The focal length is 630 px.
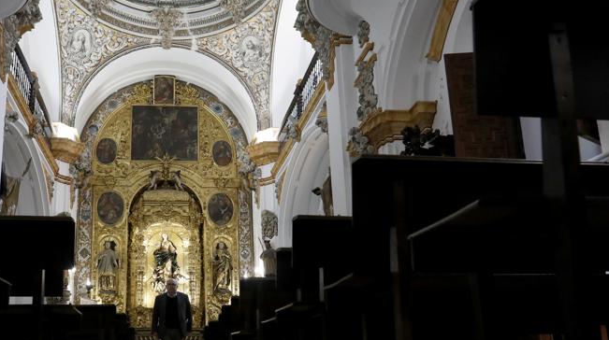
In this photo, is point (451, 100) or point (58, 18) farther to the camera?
point (58, 18)

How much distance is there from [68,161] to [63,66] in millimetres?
2093

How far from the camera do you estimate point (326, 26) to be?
7.97m

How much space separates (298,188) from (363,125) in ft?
18.3

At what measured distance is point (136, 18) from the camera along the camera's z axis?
13651 millimetres

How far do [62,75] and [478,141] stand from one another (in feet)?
33.0

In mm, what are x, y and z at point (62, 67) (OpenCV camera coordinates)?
(-5181, -2210, 12939)

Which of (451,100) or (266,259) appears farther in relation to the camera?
(266,259)

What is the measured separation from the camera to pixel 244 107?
14.9m

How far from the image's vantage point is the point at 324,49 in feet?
27.7

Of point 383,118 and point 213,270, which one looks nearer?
point 383,118

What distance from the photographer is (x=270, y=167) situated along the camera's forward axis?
14.2 meters

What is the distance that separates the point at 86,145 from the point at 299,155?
5.72m

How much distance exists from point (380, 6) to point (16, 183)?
7328 mm

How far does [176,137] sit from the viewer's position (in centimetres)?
1543

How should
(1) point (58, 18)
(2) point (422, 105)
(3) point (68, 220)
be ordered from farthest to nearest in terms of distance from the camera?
(1) point (58, 18)
(2) point (422, 105)
(3) point (68, 220)

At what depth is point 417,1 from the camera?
6.82 metres

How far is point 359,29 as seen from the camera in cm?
791

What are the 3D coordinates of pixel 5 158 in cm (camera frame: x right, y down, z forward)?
(-541, -23, 1072)

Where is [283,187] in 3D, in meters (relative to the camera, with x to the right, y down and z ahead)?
(-0.46, 0.36, 13.10)

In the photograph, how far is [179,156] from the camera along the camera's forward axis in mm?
15415

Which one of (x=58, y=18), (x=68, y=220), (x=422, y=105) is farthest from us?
(x=58, y=18)

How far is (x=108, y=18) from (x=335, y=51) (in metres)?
7.00
